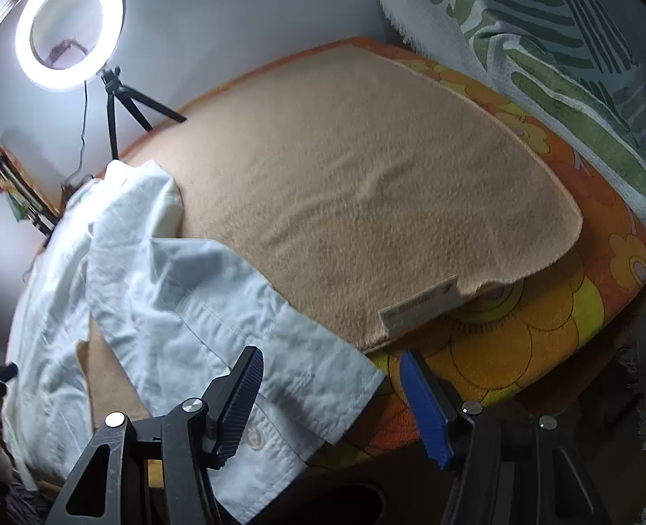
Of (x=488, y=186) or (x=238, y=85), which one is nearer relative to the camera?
(x=488, y=186)

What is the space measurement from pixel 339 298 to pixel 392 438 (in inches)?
2.80

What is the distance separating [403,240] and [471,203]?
4.9cm

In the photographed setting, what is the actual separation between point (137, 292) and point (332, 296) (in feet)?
0.498

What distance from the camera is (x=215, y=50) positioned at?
41.6cm

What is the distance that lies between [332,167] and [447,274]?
0.381 ft

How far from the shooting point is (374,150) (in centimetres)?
19.5

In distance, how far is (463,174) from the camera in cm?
15.7

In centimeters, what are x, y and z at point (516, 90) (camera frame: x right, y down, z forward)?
(23.2, -21.4, 23.1)

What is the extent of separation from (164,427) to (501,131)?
0.266 metres

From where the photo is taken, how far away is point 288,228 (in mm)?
174

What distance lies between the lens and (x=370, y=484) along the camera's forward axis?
35.8 centimetres

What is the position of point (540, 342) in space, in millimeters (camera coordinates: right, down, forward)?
(102, 36, 98)

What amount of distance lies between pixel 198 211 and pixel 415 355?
0.662 feet

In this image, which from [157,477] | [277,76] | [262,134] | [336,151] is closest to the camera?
[157,477]

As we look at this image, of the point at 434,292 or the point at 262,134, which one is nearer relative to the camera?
the point at 434,292

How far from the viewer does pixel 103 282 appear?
18.6 centimetres

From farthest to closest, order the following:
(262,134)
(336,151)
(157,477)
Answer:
1. (262,134)
2. (336,151)
3. (157,477)

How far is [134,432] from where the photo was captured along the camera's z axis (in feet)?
0.198

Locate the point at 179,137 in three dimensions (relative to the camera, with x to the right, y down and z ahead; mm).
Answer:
(-219, -194, 359)

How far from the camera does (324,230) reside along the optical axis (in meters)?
0.164

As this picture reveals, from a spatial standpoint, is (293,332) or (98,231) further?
(98,231)

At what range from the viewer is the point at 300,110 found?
0.272 meters
